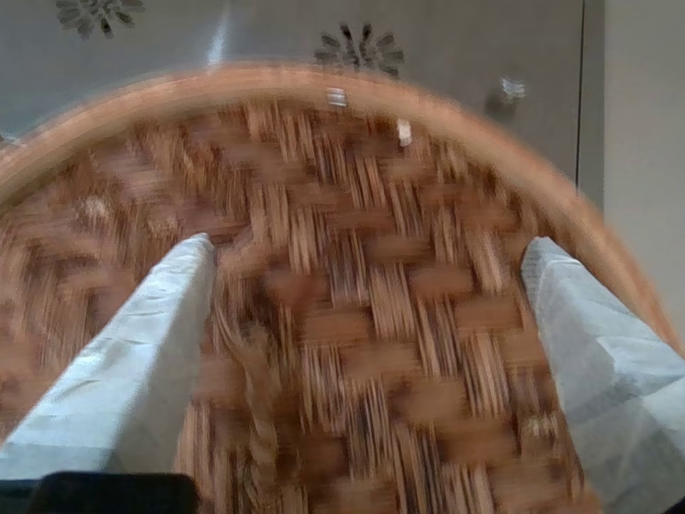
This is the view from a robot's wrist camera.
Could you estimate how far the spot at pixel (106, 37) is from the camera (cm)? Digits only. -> 44.3
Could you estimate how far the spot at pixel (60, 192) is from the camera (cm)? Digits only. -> 17.8
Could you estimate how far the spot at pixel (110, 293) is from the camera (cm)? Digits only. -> 15.9
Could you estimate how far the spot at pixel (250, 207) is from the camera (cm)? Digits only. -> 16.9
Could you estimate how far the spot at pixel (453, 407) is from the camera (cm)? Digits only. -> 13.9
